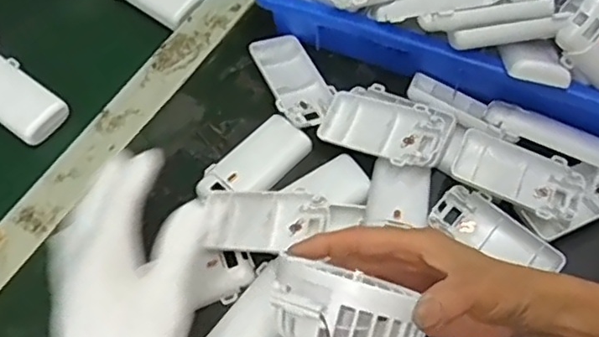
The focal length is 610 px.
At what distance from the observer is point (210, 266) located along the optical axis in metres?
0.44

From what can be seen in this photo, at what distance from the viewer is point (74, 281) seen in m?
0.33

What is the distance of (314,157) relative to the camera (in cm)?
50.0

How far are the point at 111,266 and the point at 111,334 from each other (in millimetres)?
38

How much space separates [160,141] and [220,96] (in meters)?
0.06

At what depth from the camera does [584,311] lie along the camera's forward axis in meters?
0.37

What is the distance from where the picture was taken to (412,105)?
47.2 cm

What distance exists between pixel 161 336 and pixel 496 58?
30.8cm

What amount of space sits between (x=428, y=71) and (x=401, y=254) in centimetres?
19.0

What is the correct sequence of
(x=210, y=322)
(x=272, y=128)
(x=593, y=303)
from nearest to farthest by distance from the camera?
1. (x=593, y=303)
2. (x=210, y=322)
3. (x=272, y=128)

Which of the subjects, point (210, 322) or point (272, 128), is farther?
point (272, 128)

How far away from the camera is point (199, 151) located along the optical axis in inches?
19.85

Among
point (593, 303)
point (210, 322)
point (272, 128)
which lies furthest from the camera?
point (272, 128)

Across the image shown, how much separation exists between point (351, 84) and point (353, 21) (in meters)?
0.06

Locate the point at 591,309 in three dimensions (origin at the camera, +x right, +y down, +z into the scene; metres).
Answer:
(0.180, 0.086, 0.371)

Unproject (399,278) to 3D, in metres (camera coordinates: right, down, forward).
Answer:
(0.063, 0.068, 0.382)

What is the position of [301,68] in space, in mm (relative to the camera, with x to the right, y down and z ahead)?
(3, -88, 531)

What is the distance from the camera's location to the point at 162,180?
49.3 cm

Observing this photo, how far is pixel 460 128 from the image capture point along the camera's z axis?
47.2 centimetres

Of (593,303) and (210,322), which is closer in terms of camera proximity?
(593,303)

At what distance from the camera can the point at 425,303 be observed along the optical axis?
31.0cm

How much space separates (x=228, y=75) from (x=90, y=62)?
0.17 metres
